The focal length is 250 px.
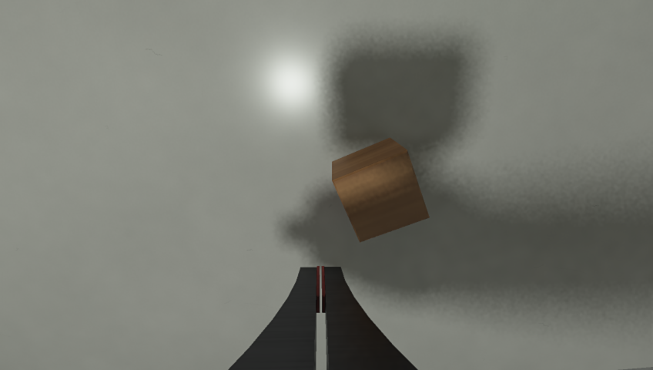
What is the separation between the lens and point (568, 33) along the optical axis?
0.106m

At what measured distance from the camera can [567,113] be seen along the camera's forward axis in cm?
11.7

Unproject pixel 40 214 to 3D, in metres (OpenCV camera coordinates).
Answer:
(-0.163, 0.017, 0.142)

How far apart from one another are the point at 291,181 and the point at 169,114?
2.65 inches

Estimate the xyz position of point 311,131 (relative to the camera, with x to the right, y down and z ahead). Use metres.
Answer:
(-0.007, -0.026, 0.123)

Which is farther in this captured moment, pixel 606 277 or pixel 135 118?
pixel 606 277

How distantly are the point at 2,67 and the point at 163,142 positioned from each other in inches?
3.01

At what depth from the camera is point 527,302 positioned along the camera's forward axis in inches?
6.14

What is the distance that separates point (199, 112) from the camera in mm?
121

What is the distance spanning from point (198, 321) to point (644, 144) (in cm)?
27.0

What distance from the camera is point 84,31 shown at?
0.110m

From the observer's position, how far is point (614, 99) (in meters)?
0.115

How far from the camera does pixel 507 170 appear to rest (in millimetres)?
127

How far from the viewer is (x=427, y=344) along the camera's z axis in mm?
170

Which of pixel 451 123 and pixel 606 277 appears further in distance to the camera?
pixel 606 277

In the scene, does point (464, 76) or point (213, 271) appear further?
point (213, 271)

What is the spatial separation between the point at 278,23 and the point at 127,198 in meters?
0.122
